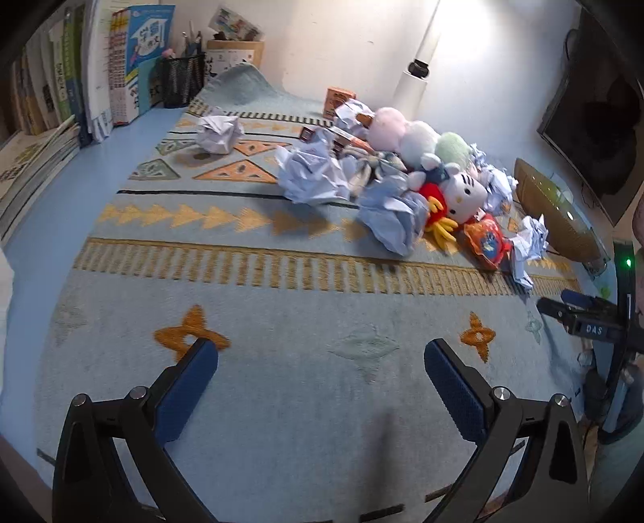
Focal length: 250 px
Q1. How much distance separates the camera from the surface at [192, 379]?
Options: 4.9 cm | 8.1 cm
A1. 8.1 cm

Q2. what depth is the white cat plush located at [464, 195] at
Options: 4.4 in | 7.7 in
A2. 7.7 in

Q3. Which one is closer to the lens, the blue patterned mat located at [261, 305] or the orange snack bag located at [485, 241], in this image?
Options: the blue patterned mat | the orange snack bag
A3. the blue patterned mat

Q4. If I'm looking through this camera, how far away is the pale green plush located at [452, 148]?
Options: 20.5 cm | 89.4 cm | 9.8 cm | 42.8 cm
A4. 20.5 cm

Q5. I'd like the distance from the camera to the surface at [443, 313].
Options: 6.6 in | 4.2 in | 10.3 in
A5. 6.6 in

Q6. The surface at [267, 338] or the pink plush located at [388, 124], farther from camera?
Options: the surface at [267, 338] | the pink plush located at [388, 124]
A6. the pink plush located at [388, 124]

